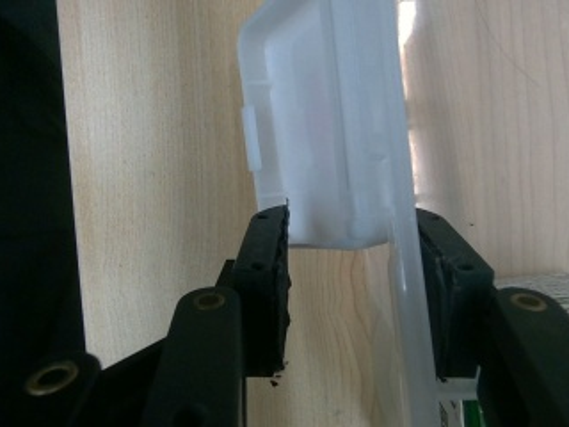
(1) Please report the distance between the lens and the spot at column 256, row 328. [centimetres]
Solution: That's 7.5 centimetres.
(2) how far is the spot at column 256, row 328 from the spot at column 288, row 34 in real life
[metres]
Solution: Close to 0.065 metres.
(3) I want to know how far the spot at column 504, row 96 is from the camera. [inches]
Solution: About 6.4 inches from the camera.
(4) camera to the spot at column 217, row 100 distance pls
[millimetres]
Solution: I'd estimate 172 millimetres.
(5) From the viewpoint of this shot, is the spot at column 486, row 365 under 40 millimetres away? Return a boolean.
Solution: false
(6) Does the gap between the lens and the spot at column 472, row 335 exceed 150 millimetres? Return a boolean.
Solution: false
